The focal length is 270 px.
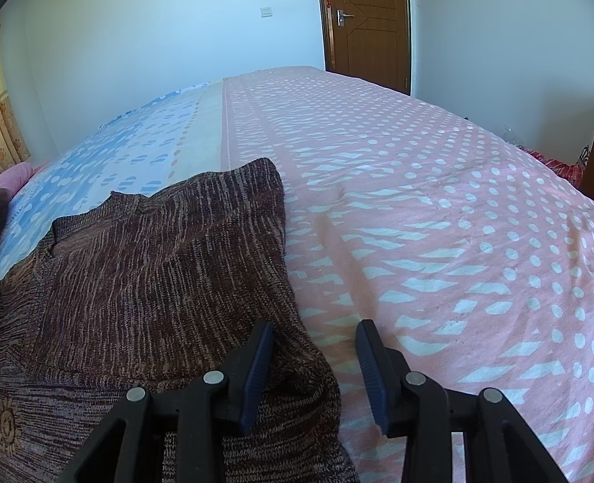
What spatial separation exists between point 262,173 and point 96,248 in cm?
16.4

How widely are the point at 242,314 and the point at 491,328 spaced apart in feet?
0.407

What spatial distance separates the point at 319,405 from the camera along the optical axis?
0.286 ft

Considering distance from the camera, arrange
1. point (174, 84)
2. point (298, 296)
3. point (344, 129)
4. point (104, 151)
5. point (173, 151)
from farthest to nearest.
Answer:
point (174, 84) > point (104, 151) > point (173, 151) > point (344, 129) > point (298, 296)

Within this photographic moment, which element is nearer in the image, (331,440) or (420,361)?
(331,440)

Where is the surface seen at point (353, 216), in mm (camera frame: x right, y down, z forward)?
(37, -17, 174)

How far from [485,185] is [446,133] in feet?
0.430

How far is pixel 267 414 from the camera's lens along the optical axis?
8.7cm

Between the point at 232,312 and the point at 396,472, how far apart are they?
0.103m

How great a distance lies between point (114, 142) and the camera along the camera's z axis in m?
0.533

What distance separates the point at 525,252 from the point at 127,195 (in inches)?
13.60

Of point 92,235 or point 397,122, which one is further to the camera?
point 397,122

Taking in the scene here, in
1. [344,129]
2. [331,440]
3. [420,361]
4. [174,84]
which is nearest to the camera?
[331,440]

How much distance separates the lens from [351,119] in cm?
33.0

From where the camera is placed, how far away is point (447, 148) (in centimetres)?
24.5

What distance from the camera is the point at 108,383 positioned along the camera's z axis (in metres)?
0.103

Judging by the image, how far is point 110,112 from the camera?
1627 millimetres

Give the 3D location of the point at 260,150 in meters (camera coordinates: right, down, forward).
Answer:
(-0.042, -0.102, 0.288)

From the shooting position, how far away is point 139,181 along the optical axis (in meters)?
0.290

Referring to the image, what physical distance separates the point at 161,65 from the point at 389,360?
2338 millimetres

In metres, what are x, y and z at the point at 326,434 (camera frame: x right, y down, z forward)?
(0.010, 0.069, 0.078)

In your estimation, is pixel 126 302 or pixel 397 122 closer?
pixel 126 302

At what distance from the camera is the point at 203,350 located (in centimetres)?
11.3
